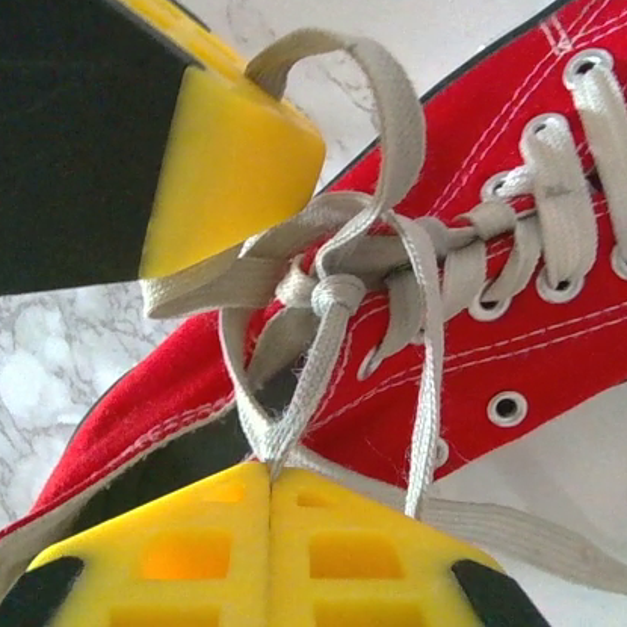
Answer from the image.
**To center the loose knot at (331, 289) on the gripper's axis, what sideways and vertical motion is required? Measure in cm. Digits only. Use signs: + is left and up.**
(-1.1, 2.2)

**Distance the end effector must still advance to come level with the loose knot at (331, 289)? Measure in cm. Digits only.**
2.9

